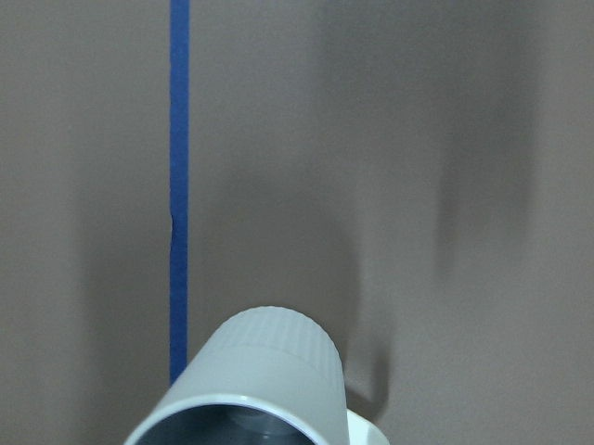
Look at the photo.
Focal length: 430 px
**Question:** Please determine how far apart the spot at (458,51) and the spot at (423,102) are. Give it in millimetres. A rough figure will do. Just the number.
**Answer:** 28

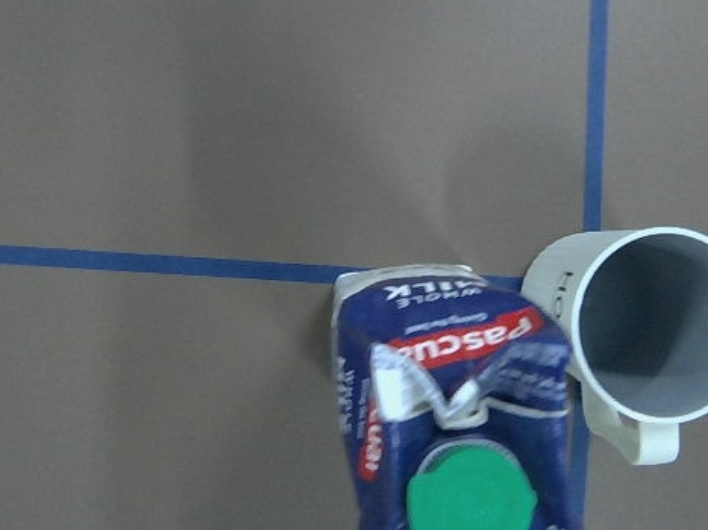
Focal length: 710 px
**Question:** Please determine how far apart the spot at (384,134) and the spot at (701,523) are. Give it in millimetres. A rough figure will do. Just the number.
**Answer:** 281

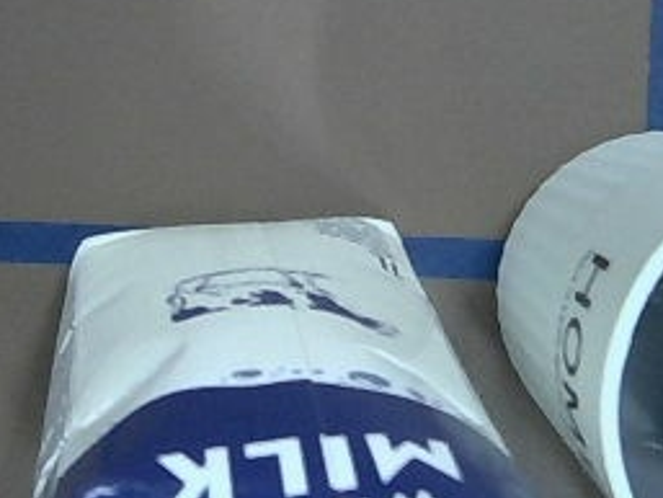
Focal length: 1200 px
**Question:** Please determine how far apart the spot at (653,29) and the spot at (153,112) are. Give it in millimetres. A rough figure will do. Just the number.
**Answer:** 118

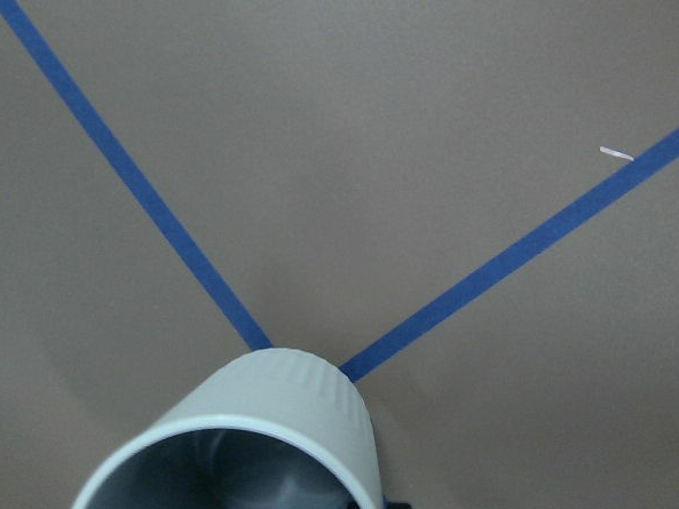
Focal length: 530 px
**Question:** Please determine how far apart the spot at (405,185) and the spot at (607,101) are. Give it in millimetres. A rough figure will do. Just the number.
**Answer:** 91

